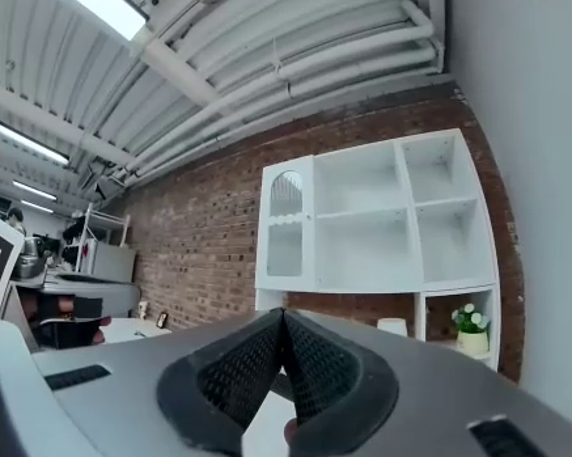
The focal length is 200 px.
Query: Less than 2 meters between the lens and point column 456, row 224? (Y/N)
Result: Y
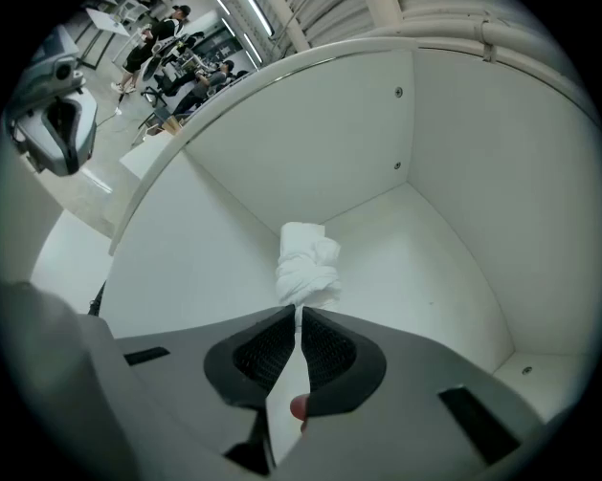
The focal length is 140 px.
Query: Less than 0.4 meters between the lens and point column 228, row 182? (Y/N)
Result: Y
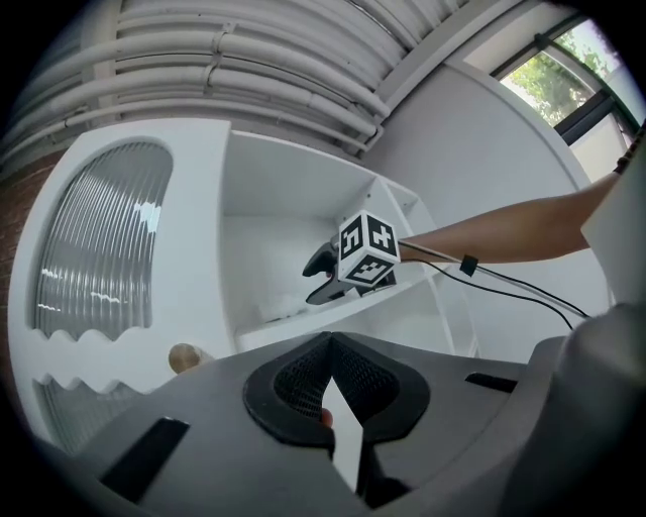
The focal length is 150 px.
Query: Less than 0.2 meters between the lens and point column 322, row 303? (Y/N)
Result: N
